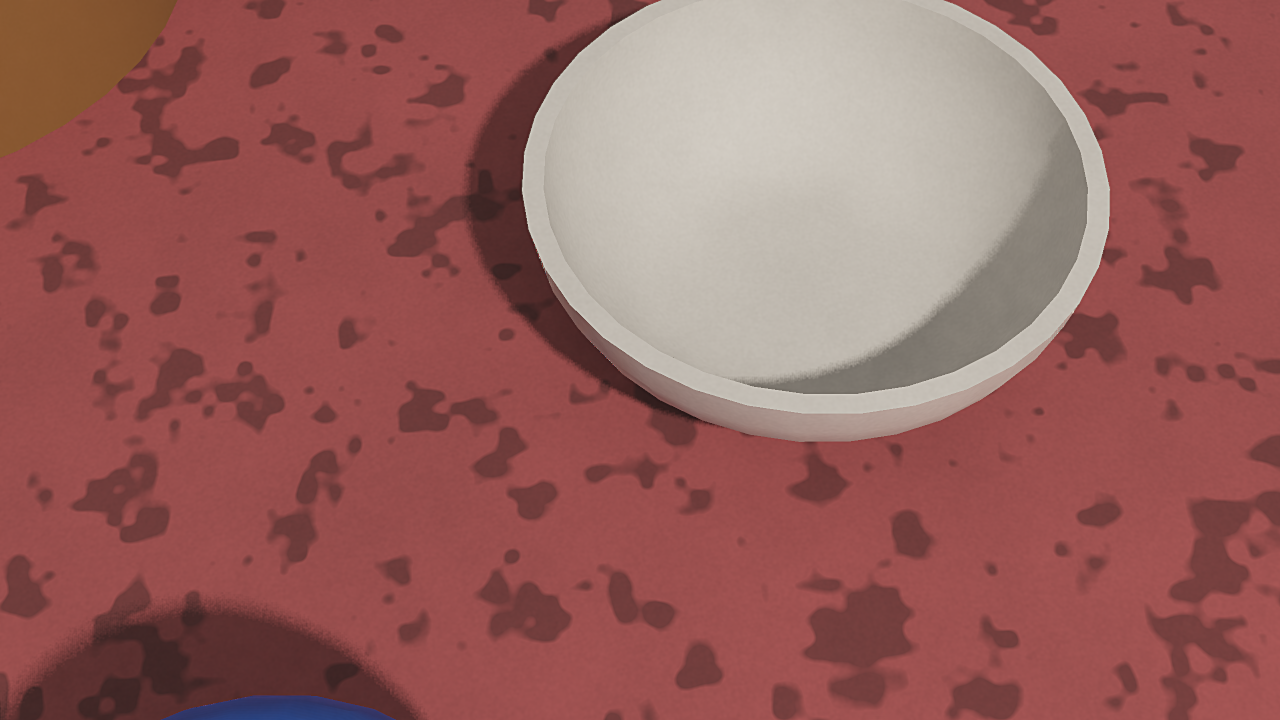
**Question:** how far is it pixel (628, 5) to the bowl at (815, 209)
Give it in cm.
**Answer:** approximately 6.0 centimeters

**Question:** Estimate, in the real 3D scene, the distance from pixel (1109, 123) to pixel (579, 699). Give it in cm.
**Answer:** approximately 13.4 centimeters

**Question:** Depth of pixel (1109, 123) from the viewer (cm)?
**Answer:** approximately 27.2 centimeters

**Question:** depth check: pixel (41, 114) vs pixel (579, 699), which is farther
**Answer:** pixel (41, 114)

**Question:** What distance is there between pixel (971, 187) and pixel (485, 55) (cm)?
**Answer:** approximately 8.8 centimeters

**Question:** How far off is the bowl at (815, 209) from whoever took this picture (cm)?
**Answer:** approximately 25.7 centimeters

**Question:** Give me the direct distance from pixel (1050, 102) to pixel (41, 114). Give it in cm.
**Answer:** approximately 16.2 centimeters

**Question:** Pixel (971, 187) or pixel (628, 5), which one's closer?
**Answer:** pixel (971, 187)

